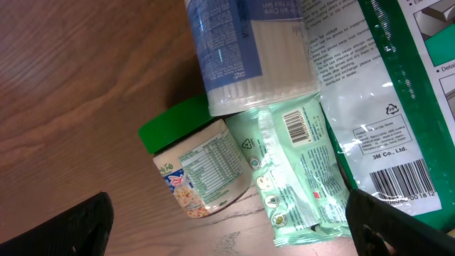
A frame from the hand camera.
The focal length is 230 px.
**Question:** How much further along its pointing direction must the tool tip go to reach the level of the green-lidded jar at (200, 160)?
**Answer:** Around 6.8 cm to go.

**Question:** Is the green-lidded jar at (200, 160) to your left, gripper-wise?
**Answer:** yep

